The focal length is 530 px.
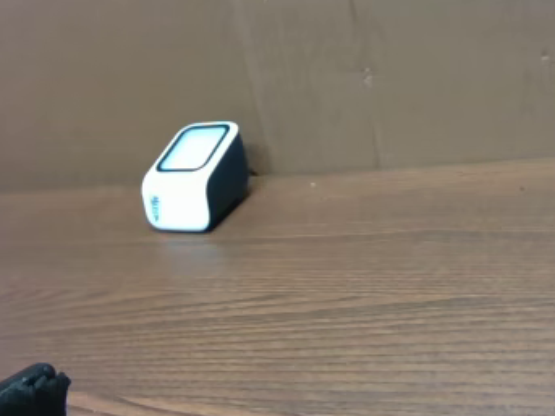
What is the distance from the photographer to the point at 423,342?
0.357 meters

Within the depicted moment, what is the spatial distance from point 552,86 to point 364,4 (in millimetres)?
218

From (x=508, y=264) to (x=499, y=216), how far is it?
0.270ft

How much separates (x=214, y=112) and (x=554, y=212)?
0.433 meters

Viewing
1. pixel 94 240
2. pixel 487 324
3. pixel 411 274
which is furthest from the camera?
pixel 94 240

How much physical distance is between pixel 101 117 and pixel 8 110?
0.177 metres

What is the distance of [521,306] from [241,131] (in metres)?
0.436

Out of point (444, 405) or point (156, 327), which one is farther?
point (156, 327)

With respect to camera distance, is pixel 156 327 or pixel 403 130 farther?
pixel 403 130

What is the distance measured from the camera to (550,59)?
507mm

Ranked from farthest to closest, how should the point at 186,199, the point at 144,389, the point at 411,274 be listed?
1. the point at 186,199
2. the point at 411,274
3. the point at 144,389

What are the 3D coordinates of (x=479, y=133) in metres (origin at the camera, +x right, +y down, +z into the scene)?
(0.230, -0.085, 0.573)

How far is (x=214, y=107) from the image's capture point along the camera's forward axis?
0.695m

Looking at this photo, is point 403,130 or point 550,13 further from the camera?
point 403,130

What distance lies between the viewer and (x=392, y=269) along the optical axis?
44.5cm

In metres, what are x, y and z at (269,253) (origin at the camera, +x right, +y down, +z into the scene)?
(-0.006, 0.044, 0.520)

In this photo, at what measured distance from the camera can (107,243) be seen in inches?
24.87

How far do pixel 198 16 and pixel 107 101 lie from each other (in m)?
0.203

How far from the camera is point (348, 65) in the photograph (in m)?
0.595

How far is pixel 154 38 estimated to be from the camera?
68.0 centimetres

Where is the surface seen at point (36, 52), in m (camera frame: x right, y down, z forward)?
(-0.332, -0.217, 0.771)

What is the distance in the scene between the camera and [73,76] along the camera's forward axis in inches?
30.18

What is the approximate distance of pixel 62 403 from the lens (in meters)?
0.101
